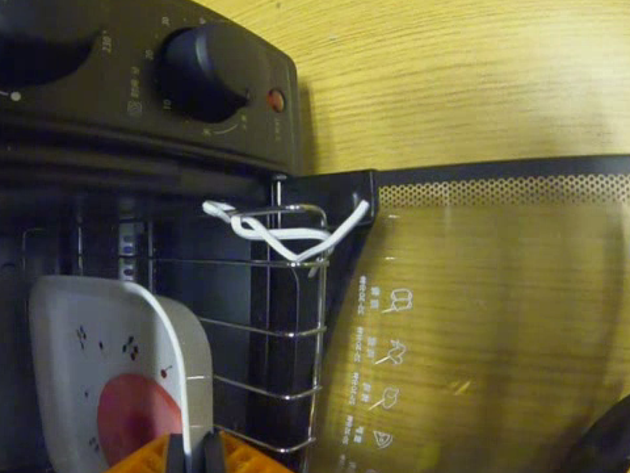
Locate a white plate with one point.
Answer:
(110, 367)

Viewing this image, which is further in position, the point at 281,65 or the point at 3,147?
the point at 281,65

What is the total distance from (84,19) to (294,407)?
171 mm

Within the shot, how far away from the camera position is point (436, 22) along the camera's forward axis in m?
0.17

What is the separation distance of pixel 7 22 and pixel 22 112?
2.5 centimetres

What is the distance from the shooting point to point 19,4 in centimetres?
6.5

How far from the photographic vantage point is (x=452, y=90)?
6.78 inches

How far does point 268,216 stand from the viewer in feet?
0.50

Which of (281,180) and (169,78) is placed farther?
(281,180)

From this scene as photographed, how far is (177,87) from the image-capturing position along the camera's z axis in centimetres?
11.4

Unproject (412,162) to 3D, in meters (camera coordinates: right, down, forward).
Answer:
(0.044, -0.037, 0.185)

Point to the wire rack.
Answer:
(261, 327)

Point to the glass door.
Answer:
[499, 340]

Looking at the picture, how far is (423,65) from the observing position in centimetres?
17.7

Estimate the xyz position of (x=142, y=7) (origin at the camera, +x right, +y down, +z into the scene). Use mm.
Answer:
(-46, -82, 106)

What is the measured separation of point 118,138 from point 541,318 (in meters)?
0.17

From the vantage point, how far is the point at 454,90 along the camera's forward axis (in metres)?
0.17

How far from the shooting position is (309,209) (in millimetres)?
151

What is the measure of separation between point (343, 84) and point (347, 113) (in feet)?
0.06
